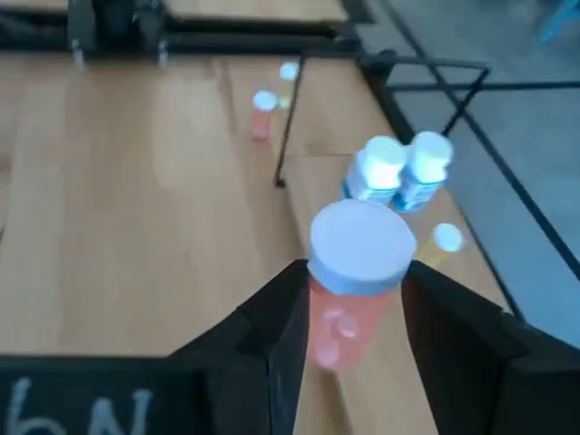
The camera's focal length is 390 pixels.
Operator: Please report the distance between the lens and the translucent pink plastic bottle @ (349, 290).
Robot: approximately 9 cm
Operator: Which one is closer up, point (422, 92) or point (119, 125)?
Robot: point (119, 125)
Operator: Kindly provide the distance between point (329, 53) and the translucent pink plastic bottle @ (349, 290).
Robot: approximately 61 cm
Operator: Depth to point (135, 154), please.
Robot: approximately 47 cm
